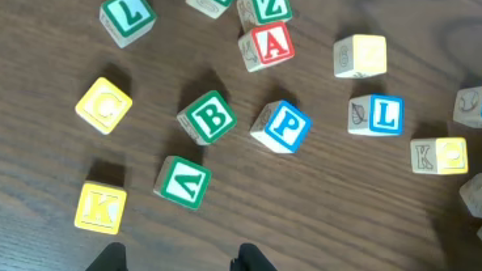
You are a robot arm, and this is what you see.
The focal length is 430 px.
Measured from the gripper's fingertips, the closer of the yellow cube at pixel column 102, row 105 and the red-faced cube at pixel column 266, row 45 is the yellow cube.
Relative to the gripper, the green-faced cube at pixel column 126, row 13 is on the left.
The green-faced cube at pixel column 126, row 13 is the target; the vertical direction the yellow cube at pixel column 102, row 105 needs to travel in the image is up.
